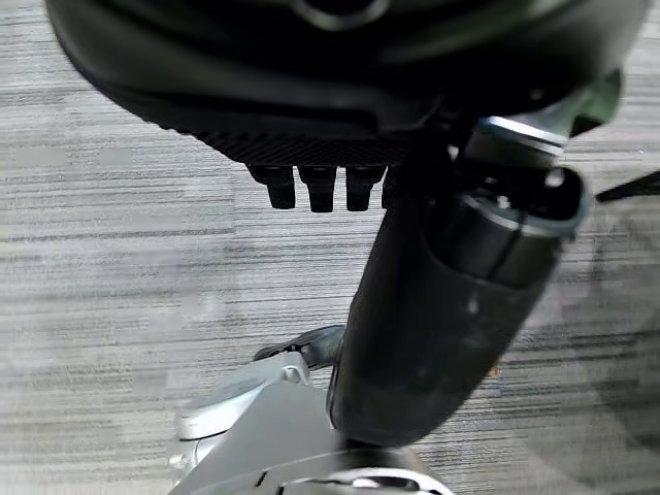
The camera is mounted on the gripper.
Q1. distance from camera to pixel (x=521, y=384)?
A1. Pixel (x=521, y=384) is at a depth of 23 inches.

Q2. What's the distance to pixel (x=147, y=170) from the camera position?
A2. As far as I can tell, pixel (x=147, y=170) is 23 inches from the camera.

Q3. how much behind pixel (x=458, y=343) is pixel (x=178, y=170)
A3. Taking pixel (x=458, y=343) as the reference, pixel (x=178, y=170) is farther away by 21 inches.

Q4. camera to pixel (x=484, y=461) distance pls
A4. The estimated depth of pixel (x=484, y=461) from the camera is 23 inches.

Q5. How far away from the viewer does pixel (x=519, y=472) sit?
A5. The camera sees pixel (x=519, y=472) at a depth of 23 inches.

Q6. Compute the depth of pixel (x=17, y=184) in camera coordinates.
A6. From the lens, pixel (x=17, y=184) is about 22 inches away.

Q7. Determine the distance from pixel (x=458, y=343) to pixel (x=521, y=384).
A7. Straight-line distance, pixel (x=458, y=343) to pixel (x=521, y=384): 26 inches.

